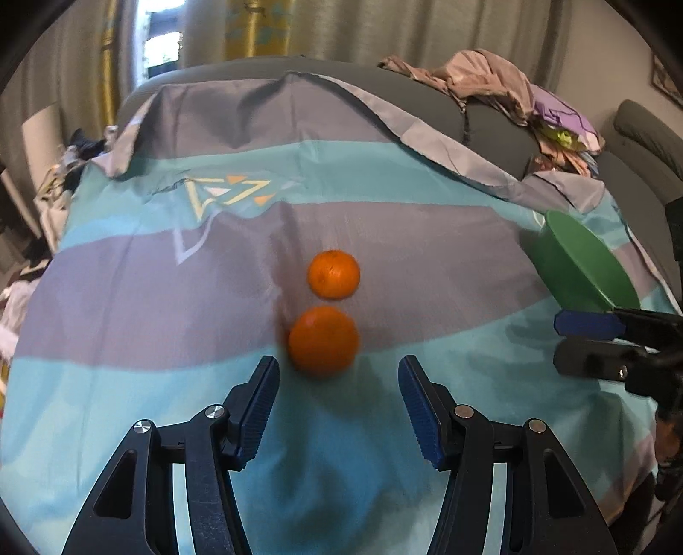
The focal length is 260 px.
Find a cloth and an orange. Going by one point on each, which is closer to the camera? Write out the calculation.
Cloth: at (195, 228), depth ≈ 25.2 cm
Orange: at (323, 342), depth ≈ 15.2 cm
Comparison: 15.2 < 25.2
Closer: orange
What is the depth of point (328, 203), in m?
0.27
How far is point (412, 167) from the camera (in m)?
0.45
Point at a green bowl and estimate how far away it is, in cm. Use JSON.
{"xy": [565, 251], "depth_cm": 20.3}
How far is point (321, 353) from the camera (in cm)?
15.1
